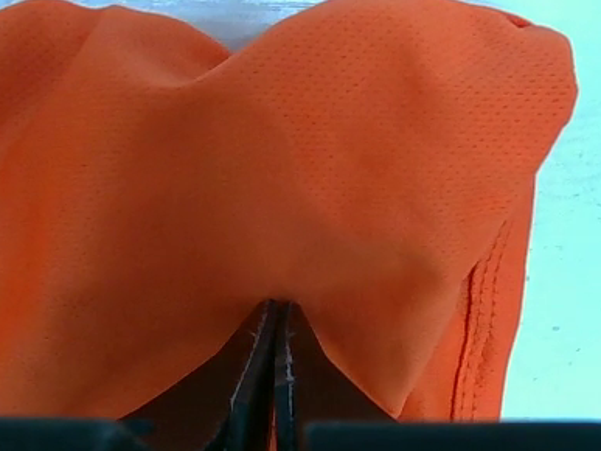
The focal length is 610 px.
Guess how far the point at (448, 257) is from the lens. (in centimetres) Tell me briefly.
The camera is separated from the point at (448, 257) by 13.3 cm.

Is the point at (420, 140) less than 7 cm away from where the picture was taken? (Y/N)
N

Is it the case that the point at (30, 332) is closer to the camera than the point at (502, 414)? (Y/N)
Y

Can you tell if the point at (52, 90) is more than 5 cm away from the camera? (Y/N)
Y

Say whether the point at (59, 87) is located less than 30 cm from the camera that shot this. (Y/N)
Y

